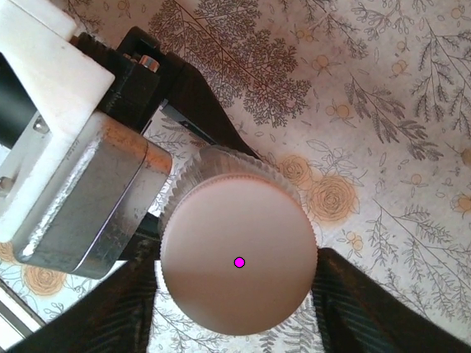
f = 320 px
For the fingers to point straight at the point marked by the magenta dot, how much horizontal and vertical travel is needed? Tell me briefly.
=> Slide 1 mm to the right and 7 mm up.
